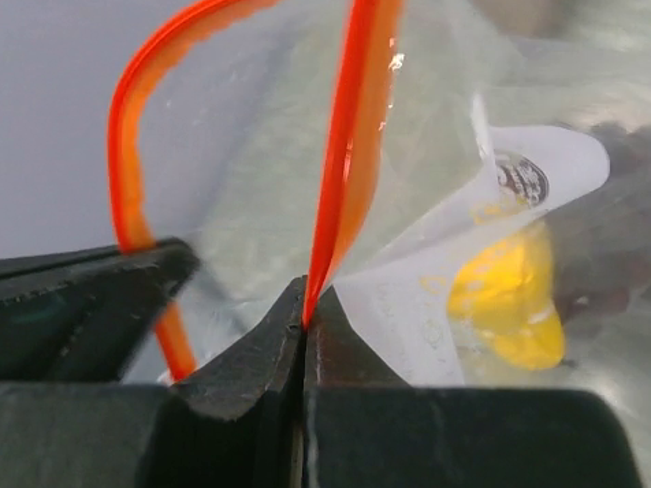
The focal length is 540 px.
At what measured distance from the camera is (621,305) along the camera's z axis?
35.4 cm

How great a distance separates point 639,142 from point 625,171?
0.066ft

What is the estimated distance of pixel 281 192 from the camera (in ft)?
1.934

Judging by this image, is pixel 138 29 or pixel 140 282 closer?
pixel 140 282

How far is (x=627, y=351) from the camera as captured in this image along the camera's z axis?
352mm

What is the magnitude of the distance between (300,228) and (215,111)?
18.6 cm

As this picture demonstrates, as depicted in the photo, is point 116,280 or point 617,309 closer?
point 116,280

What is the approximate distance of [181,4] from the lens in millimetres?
540

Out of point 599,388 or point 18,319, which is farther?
point 599,388

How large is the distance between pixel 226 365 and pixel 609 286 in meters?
0.342

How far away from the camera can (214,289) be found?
668 millimetres

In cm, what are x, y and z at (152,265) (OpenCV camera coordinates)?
(-6.4, 0.8, 20.0)

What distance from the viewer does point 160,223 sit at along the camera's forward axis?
691 millimetres

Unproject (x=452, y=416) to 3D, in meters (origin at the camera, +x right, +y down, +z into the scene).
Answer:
(0.008, 0.010, 0.033)

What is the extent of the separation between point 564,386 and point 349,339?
0.336 m

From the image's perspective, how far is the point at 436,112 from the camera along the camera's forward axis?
45.7cm

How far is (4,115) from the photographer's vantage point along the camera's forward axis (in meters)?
0.511
